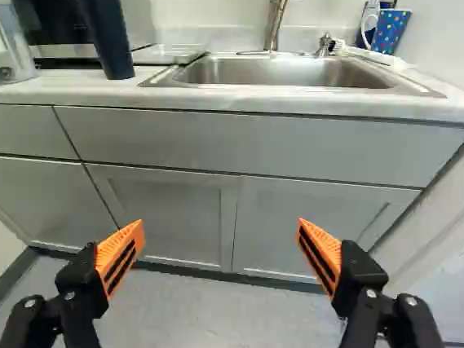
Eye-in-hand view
Would you mind estimating how wide the blue spotted cup at (x=393, y=20) is?
It measures about 76 mm.

I want to know how far the blue spotted cup at (x=393, y=20) is from the dark cup at (x=101, y=8).
They're about 781 mm apart.

Who's closer to the camera, the blue spotted cup at (x=393, y=20) or the dark cup at (x=101, y=8)?
It looks like the dark cup is nearer.

